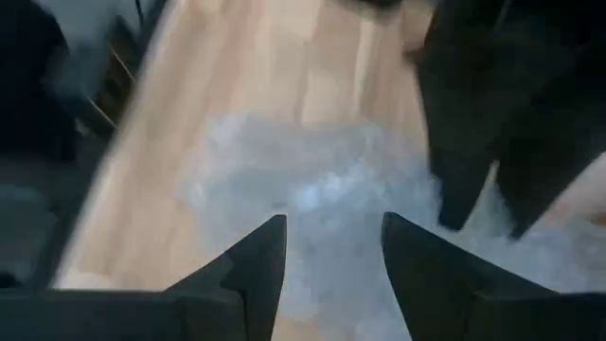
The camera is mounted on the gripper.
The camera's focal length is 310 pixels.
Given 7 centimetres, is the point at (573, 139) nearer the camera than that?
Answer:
no
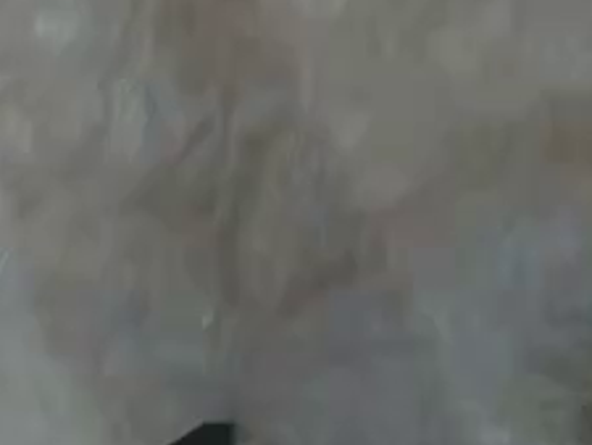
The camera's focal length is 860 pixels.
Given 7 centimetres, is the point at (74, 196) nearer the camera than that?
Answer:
no
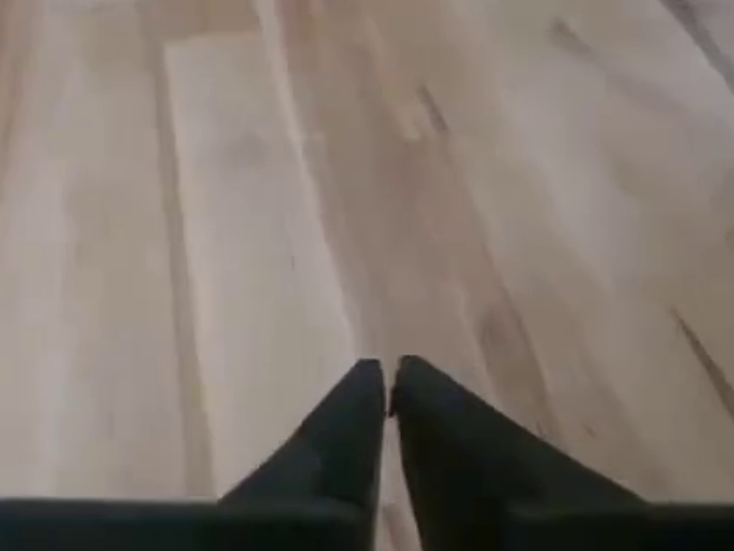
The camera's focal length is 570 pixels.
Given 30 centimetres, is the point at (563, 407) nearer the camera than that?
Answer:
yes
